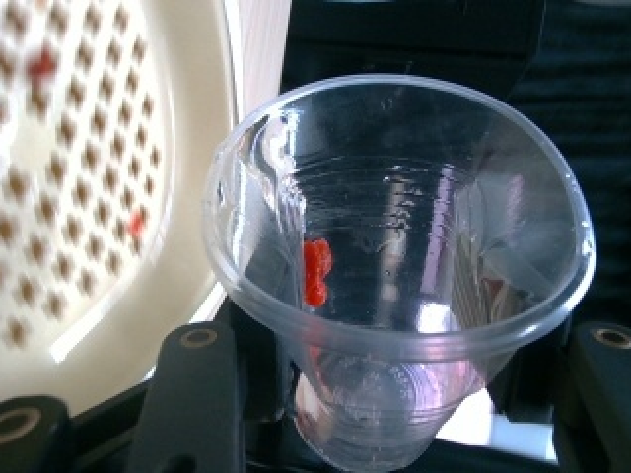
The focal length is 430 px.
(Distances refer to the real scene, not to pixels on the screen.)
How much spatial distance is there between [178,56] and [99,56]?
32 millimetres

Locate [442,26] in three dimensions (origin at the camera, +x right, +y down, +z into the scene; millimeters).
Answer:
(457, -753, 1503)

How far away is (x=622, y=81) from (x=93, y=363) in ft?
7.763

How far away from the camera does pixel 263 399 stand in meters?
0.078

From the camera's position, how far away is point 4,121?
10.5 centimetres

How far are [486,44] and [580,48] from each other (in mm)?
724

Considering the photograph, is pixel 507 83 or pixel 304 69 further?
pixel 304 69

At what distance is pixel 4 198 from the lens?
0.108m

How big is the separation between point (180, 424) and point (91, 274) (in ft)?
0.335

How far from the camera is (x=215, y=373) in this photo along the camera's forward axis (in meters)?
0.062

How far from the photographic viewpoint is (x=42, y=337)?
12.3 cm

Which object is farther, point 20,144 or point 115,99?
point 115,99

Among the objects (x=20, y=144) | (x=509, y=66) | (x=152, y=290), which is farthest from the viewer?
(x=509, y=66)

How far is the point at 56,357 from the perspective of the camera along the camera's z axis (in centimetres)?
12.7

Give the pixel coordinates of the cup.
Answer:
(397, 267)

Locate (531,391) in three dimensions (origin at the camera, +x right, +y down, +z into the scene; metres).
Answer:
(0.039, 0.028, 0.074)

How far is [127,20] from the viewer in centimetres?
13.8

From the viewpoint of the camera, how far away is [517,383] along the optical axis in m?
0.074
